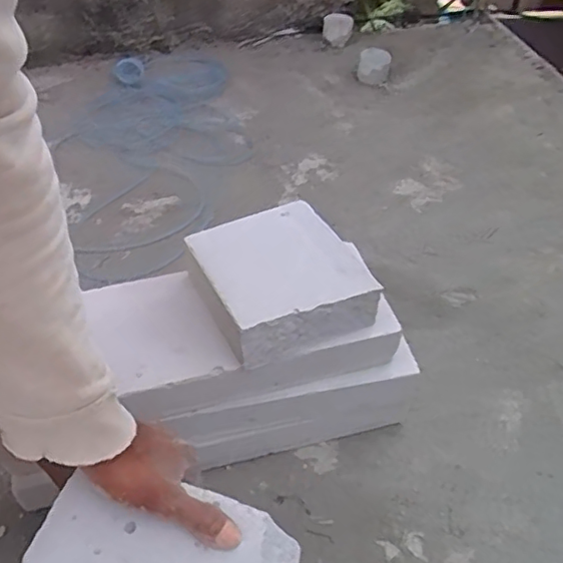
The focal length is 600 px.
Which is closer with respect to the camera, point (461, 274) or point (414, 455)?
point (414, 455)

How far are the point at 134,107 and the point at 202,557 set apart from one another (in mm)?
1470

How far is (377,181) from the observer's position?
59.01 inches

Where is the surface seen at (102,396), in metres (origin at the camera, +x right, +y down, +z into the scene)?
(-0.131, 0.084, 0.436)

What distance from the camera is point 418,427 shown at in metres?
1.005

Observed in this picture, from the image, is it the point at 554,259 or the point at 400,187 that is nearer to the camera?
the point at 554,259

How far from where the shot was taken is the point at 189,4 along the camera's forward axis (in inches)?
71.41

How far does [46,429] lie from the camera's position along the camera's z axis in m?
0.442

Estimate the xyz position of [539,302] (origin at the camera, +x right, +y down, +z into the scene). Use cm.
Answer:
(52.2, 4.2, 120.8)

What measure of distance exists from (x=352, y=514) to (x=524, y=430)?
351mm

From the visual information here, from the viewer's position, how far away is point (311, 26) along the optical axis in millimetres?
1954

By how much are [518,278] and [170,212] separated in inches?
30.48

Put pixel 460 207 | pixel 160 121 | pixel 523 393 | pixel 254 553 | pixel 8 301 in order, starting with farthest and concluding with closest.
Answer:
1. pixel 160 121
2. pixel 460 207
3. pixel 523 393
4. pixel 254 553
5. pixel 8 301

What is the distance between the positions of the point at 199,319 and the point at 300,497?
32.0 centimetres

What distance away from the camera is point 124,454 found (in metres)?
0.469

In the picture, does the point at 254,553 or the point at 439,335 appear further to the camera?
the point at 439,335

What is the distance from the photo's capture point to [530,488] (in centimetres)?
95.5

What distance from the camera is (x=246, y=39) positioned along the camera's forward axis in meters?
1.980

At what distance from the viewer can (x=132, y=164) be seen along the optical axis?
5.191 ft

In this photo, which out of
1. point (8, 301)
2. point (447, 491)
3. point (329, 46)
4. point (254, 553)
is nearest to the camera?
point (8, 301)

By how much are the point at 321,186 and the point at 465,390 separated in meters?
0.603

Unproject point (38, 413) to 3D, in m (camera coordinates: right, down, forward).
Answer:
(-0.168, 0.091, 0.412)

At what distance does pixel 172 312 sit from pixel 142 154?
86.6 cm
